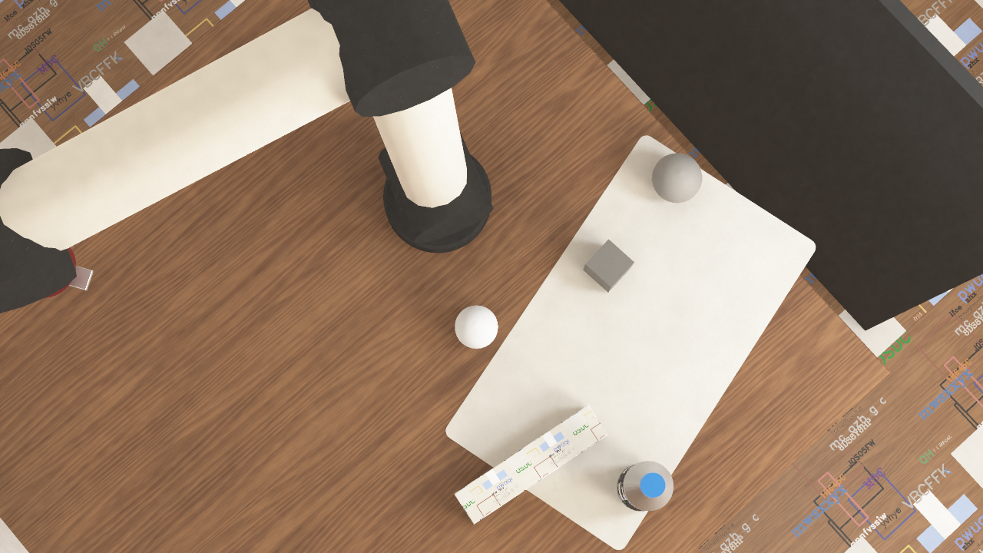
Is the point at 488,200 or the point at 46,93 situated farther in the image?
the point at 46,93

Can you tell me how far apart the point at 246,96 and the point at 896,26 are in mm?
978

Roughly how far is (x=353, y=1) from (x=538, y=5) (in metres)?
0.863

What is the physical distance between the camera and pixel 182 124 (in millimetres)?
1250

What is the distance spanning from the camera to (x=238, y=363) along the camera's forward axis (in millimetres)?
1947

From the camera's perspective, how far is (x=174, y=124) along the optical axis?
4.107 ft

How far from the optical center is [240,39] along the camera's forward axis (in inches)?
79.52

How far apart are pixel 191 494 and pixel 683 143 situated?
1.399 metres

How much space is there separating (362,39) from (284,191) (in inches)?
31.96

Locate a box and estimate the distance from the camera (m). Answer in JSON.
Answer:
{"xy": [531, 464], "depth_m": 1.890}

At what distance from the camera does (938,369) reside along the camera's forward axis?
9.427 ft

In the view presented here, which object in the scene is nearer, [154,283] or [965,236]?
[154,283]

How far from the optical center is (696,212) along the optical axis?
6.510ft

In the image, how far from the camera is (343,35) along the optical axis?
120.8 centimetres

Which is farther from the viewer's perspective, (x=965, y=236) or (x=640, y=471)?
(x=965, y=236)

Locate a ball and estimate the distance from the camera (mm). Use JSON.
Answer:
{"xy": [676, 177], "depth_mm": 1924}

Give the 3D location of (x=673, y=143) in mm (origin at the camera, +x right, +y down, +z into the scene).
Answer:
(247, -181, 2001)

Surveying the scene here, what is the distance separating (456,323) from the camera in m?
1.919

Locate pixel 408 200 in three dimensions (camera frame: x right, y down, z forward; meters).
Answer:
(-0.103, -0.095, 1.839)
